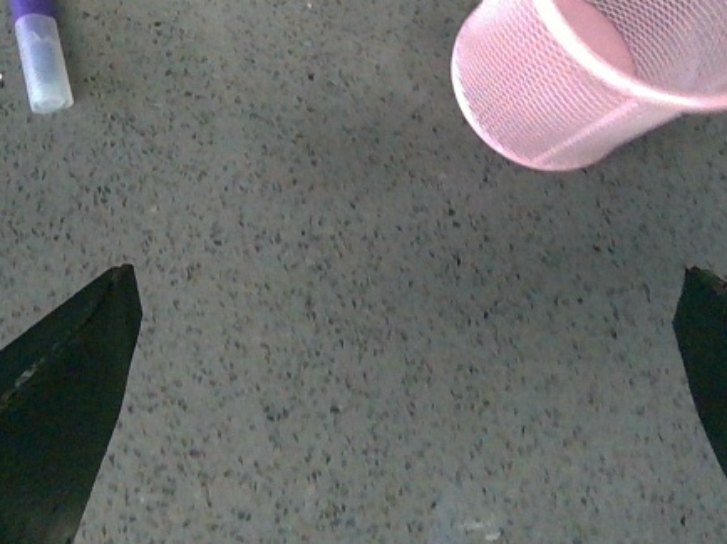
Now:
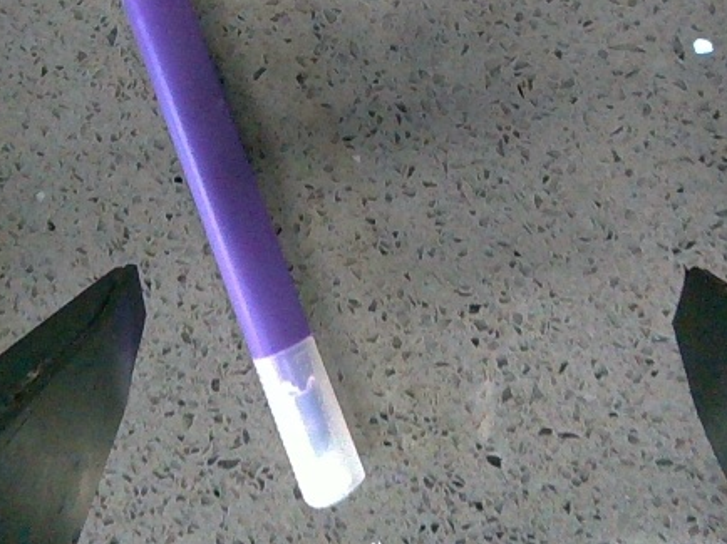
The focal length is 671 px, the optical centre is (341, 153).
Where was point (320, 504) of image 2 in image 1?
[39, 113]
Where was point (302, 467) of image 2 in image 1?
[32, 90]
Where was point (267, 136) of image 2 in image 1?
out of view
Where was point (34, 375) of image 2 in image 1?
on the gripper
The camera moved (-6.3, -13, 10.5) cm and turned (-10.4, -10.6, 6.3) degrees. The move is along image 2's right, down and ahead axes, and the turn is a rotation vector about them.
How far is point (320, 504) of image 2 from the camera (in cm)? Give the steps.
In image 1: (39, 113)
Lens distortion: small
Corrected for the turn = (39, 113) rotated by (10.4, 10.6, -6.3) degrees = (164, 20)
Disparity in y = 20 - 504 = -484 px
Pixels from centre = 20 - 153 = -133 px
Depth = (focal length × move down - pixels from centre × move ahead) / disparity = (671 × (-13) - (-133) × 10.5) / (-484) = (-8723 - (-1396.5)) / (-484) = -7326.5 / (-484) = 15.1 cm
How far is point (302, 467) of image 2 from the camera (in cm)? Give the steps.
In image 1: (32, 90)
Lens distortion: small
Corrected for the turn = (32, 90) rotated by (10.4, 10.6, -6.3) degrees = (154, -1)
Disparity in y = -1 - 467 = -468 px
Pixels from centre = -1 - 153 = -154 px
Depth = (focal length × move down - pixels from centre × move ahead) / disparity = (671 × (-13) - (-154) × 10.5) / (-468) = (-8723 - (-1617)) / (-468) = -7106 / (-468) = 15.2 cm
